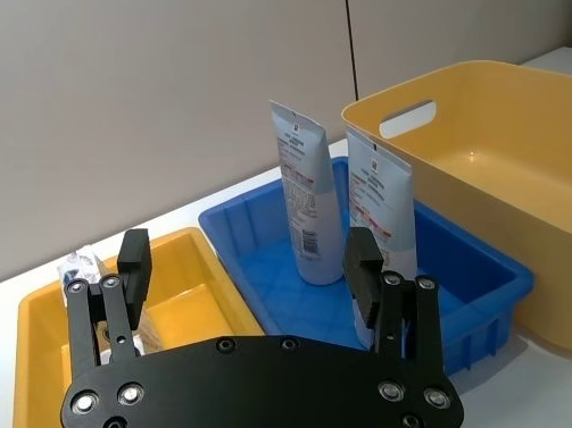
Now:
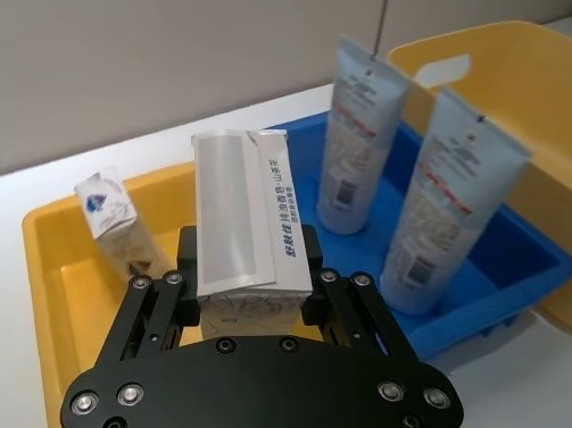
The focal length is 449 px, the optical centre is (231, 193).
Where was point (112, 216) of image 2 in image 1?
hidden
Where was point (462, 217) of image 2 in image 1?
[386, 241]
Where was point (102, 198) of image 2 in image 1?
[76, 271]
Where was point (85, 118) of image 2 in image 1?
[86, 211]
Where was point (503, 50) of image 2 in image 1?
[455, 89]
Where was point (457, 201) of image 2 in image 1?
[379, 227]
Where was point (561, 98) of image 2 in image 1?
[520, 123]
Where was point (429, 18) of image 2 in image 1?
[402, 75]
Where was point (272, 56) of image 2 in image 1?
[253, 132]
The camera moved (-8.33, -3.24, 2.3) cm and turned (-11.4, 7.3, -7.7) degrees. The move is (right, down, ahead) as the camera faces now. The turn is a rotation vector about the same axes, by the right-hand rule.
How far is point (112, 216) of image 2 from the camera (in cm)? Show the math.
In image 1: hidden, so can't triangulate
Depth by eye ≈ 32.7 cm
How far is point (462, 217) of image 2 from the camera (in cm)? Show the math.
In image 1: (386, 241)
Lens distortion: small
Corrected for the turn = (386, 241) rotated by (11.4, -7.3, 7.7) degrees = (322, 167)
Shift in x = 322 - 462 = -140 px
Pixels from centre = 322 - 231 = 91 px
Depth = (focal length × move right - pixels from centre × move ahead) / shift = (449 × (-8.33) - 91 × 2.3) / (-140) = (-3740.17 - 209.3) / (-140) = -3949.47 / (-140) = 28.2 cm
